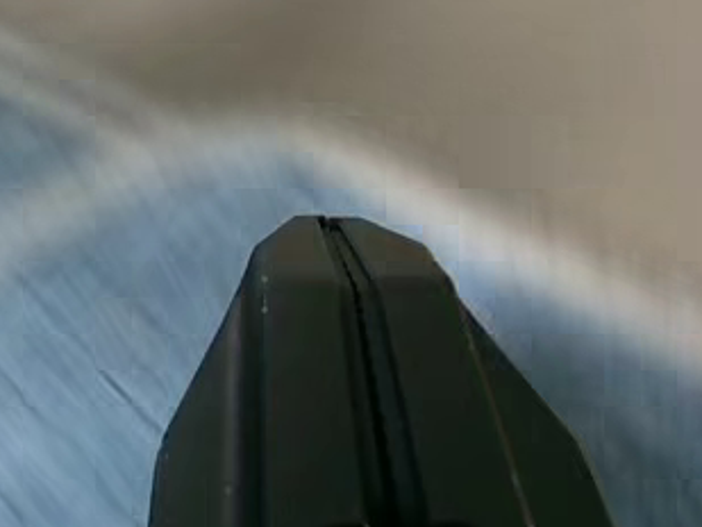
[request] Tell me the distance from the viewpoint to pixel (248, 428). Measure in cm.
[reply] 6.5 centimetres
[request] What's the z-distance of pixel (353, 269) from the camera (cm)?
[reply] 7.8 centimetres
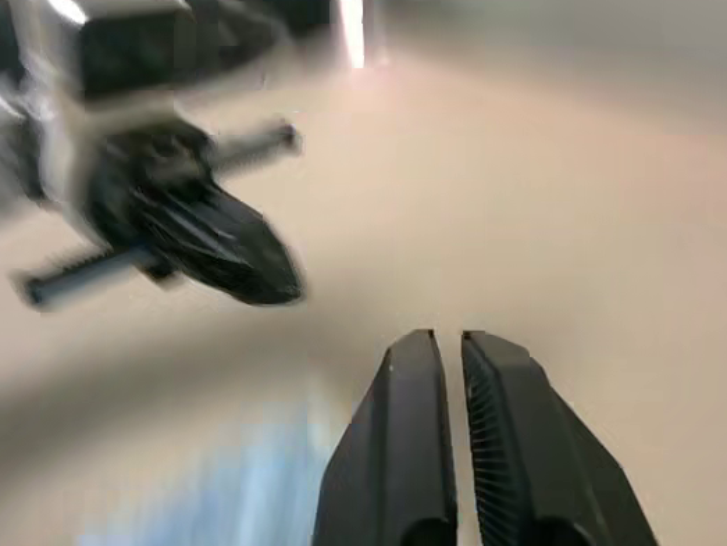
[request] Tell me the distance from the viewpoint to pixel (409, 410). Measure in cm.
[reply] 7.0 centimetres
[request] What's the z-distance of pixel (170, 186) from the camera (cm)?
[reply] 21.1 centimetres
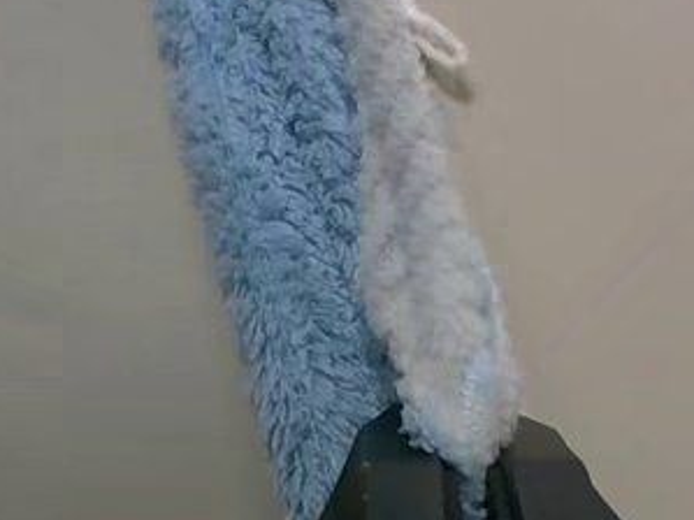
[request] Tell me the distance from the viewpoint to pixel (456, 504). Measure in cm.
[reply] 7.2 centimetres
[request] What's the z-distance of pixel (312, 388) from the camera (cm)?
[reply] 9.9 centimetres
